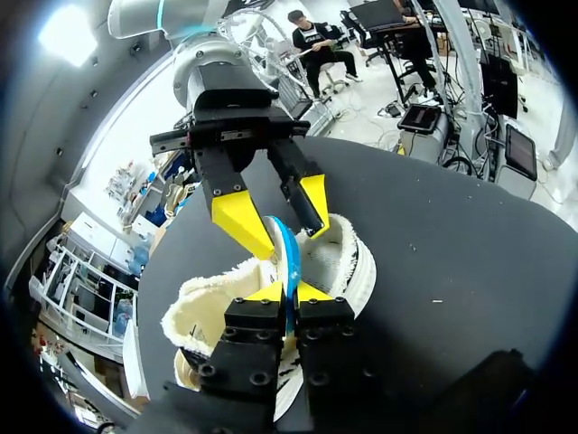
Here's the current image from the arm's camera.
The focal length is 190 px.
Input: What's the depth to point (295, 104) (m)?
Output: 1.67 m
Input: Measure point (160, 116) to point (344, 150), straight line. (in m)
Output: 4.48 m
Input: Identify the one closer to the camera: point (344, 150) or point (160, 116).
Output: point (344, 150)
Input: depth from camera for point (356, 103)
(in m)
Output: 1.82 m
Input: Estimate the distance that separates point (145, 174) and point (234, 105). (in m)
Output: 4.58 m
Input: What's the length of the vector from point (356, 103) to point (295, 104) (m)?
Output: 0.73 m
